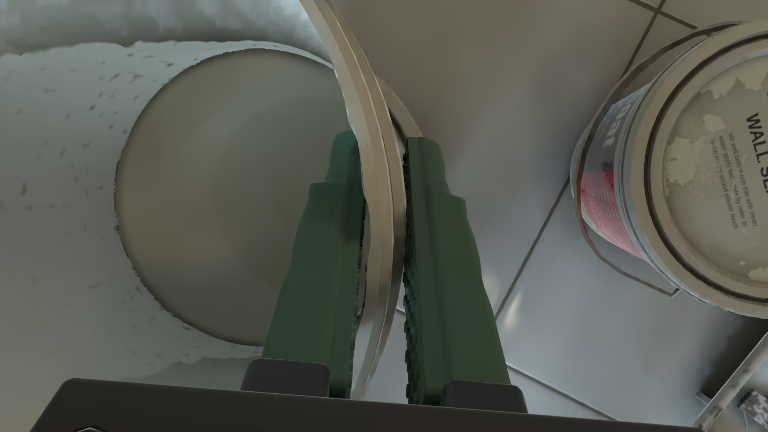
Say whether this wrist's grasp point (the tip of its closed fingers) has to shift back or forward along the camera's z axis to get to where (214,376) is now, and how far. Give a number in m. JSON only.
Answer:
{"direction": "forward", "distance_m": 0.086}

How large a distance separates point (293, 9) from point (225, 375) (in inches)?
7.05

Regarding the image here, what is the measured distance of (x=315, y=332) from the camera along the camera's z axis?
0.085m

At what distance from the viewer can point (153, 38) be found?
243mm

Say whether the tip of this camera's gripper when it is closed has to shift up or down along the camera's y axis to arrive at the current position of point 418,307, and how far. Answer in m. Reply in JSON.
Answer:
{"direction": "down", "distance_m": 0.037}

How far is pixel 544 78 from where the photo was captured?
1.734ft

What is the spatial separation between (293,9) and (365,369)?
0.397ft

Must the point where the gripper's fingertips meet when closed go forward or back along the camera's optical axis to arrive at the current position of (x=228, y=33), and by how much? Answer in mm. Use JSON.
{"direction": "forward", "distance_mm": 89}

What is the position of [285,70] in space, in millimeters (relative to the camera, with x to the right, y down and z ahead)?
(-55, -81, 283)

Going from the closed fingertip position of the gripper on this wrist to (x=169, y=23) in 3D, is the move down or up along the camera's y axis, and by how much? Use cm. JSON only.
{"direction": "up", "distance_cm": 7.0}

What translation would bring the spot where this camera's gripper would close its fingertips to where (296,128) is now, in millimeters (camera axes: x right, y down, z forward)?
(-50, -30, 117)

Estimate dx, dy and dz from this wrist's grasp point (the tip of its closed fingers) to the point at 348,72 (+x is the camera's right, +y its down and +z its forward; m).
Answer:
(-0.008, -0.010, -0.063)

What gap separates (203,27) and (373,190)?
0.185m

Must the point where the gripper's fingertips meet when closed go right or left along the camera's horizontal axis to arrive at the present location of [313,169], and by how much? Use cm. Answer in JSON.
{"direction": "left", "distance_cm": 4.0}

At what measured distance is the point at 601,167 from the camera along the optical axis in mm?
412

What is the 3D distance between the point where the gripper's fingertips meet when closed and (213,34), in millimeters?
144

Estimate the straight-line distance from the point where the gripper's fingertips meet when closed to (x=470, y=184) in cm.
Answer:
38.8

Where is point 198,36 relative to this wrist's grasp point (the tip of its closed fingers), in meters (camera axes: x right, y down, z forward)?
(-0.094, -0.071, 0.088)

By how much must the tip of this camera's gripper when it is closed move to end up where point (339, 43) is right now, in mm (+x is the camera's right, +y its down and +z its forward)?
(-10, -16, -62)

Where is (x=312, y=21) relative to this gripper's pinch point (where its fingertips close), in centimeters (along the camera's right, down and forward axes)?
(-1.5, -2.1, -6.3)
